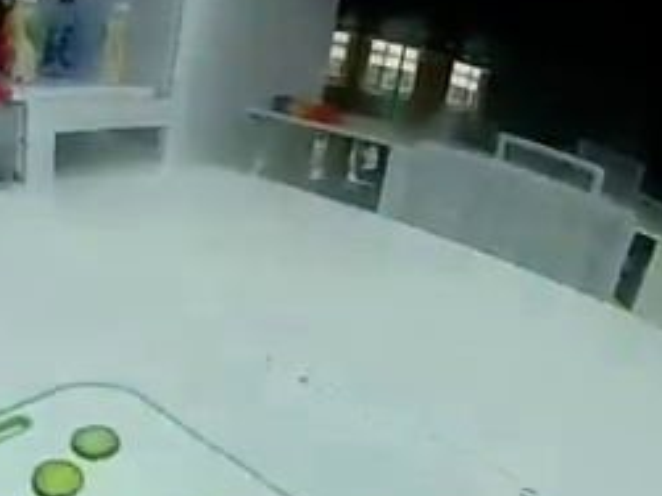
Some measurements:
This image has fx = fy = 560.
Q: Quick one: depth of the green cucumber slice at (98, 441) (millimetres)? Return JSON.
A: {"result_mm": 331}
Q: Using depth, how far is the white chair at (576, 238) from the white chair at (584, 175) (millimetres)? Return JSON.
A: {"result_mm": 1131}
